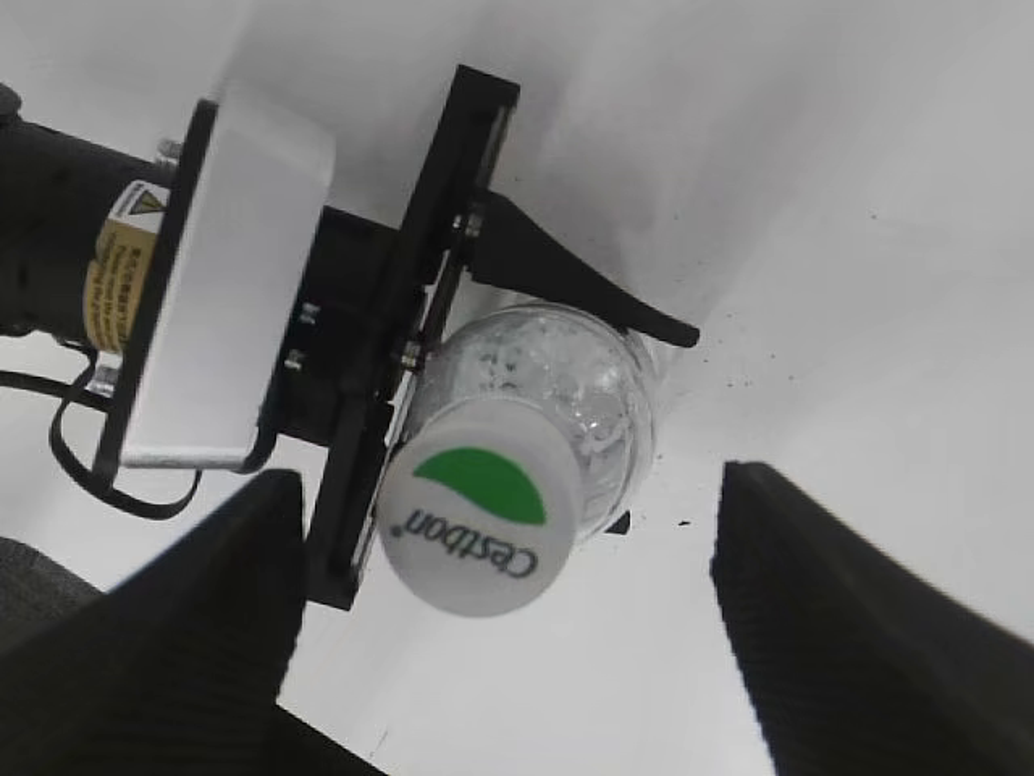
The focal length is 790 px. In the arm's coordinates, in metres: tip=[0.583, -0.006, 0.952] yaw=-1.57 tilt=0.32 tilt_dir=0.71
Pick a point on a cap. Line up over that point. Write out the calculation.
Cap: pixel (477, 505)
Going straight down, the gripper lands at: (513, 525)
Offset right in the picture ≈ -0.005 m
Offset up in the picture ≈ 0.004 m
Picture right, in the arm's axes = (cos(yaw), sin(yaw)) = (cos(-1.57), sin(-1.57)) = (0.001, -1.000)
Picture up, in the arm's axes = (-sin(yaw), cos(yaw)) = (1.000, 0.001)
Move = offset right · picture right + offset up · picture up = -0.005 · (0.001, -1.000) + 0.004 · (1.000, 0.001) = (0.004, 0.005) m
Target = tip + move = (0.583, -0.006) + (0.004, 0.005) = (0.587, -0.001) m
Length of the move = √(0.004² + 0.005²) = 0.006 m
Lined up to begin with (within 0.02 m)? 0.006 < 0.02, so yes
